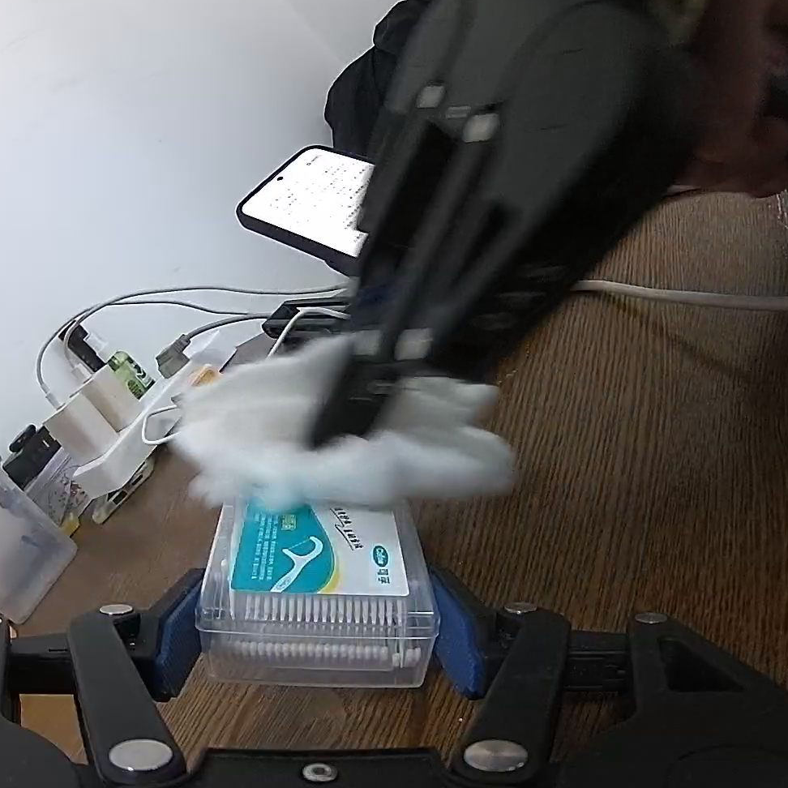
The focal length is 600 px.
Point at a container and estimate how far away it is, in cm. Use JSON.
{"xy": [310, 596], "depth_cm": 12.3}
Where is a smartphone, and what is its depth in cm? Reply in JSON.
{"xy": [306, 204], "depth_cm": 31.0}
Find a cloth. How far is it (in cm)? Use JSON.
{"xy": [247, 424], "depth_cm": 17.1}
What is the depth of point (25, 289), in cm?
66.9
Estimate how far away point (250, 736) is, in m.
0.180
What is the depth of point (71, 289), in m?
0.708
